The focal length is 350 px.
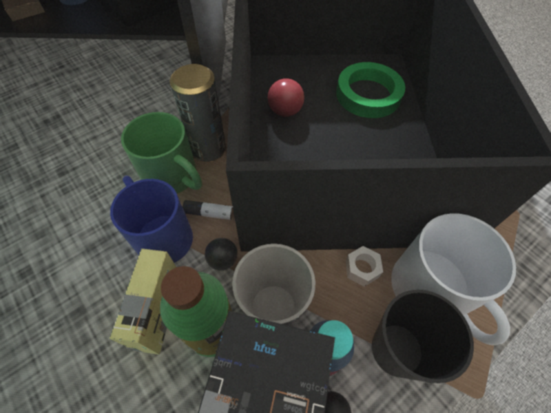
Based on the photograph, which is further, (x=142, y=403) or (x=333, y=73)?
(x=333, y=73)

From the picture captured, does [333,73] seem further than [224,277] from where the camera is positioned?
Yes

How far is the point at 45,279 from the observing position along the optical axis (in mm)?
422

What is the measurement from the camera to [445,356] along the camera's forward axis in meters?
0.333

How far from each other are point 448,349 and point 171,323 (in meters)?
0.258

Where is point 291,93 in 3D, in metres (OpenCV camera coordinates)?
(0.024, -0.168, 0.518)

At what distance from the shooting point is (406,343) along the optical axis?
385 millimetres

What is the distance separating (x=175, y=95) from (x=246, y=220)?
0.178 metres

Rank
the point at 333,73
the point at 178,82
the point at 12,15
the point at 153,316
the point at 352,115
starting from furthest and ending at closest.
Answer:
the point at 12,15 > the point at 333,73 > the point at 352,115 > the point at 178,82 > the point at 153,316

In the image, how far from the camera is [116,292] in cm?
41.5

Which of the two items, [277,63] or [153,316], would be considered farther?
[277,63]

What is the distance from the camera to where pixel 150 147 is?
1.633ft

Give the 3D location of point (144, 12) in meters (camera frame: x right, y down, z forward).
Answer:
(-0.253, -0.376, 0.677)

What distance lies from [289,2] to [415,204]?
40.5 cm

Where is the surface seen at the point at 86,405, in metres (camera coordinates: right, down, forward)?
(-0.192, 0.202, 0.355)

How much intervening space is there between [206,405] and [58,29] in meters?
0.753

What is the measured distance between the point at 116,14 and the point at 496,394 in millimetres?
1393

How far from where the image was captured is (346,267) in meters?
0.431

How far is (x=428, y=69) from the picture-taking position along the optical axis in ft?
1.788

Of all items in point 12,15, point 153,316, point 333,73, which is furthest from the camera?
point 12,15

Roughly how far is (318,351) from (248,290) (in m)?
0.181

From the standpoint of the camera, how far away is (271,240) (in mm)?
418

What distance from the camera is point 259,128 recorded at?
54.9 cm
